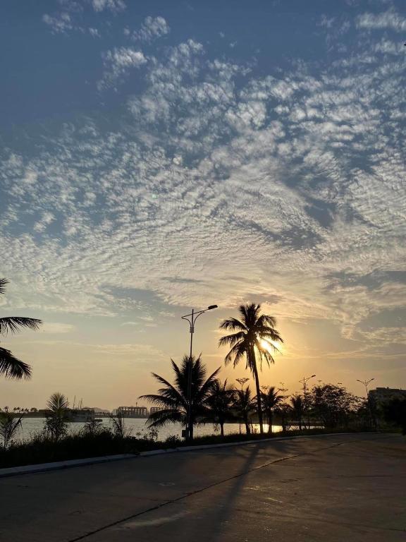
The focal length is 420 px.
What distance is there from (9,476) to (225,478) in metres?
5.20

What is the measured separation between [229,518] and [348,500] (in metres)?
3.07

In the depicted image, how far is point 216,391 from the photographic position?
124 feet

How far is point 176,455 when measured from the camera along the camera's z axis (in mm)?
16359

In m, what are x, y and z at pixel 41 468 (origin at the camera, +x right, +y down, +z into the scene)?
(-4.16, 5.07, 10.69)

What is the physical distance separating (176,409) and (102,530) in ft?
90.6

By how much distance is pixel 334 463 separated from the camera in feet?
51.5

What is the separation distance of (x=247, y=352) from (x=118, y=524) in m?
31.7

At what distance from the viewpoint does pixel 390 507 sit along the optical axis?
7613 millimetres

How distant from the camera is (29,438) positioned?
16.0 meters

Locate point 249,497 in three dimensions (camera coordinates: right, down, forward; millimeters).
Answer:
(934, 4516, 8273)

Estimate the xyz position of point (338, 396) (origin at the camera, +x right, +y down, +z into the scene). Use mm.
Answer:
(21612, 20041, 66125)

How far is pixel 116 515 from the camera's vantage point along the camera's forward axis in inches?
255

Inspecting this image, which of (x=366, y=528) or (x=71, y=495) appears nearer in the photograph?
(x=366, y=528)

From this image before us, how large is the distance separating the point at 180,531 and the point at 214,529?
1.65 ft

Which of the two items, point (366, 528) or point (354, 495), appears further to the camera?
point (354, 495)

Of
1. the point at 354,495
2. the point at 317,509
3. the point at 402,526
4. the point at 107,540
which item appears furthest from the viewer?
the point at 354,495

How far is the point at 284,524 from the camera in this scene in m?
6.33

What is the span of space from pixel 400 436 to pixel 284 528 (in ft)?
149

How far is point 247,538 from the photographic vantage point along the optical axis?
550 centimetres

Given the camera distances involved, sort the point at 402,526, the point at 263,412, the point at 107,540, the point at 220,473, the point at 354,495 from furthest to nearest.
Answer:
the point at 263,412
the point at 220,473
the point at 354,495
the point at 402,526
the point at 107,540

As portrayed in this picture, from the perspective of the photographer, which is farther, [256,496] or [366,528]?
[256,496]

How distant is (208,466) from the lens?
1332cm
